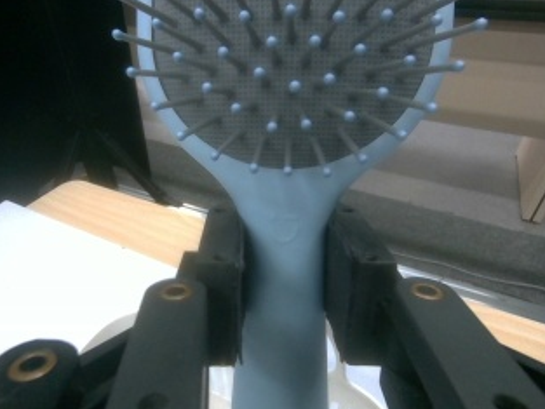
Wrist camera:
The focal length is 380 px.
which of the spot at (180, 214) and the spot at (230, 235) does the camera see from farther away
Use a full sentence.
Between the spot at (180, 214) and the spot at (230, 235), the object deeper in the scene is the spot at (180, 214).
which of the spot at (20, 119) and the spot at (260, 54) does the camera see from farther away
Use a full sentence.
Between the spot at (20, 119) and the spot at (260, 54), the object deeper in the scene is the spot at (20, 119).
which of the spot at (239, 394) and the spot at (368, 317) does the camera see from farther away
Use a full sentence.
Between the spot at (239, 394) and the spot at (368, 317), the object deeper in the scene is the spot at (239, 394).
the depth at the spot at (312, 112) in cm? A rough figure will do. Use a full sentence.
As far as I can tell, the spot at (312, 112) is 8 cm from the camera.
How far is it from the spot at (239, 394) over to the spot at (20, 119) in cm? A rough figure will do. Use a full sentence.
The Euclidean distance from the spot at (239, 394) to the spot at (20, 119) measures 135 cm.
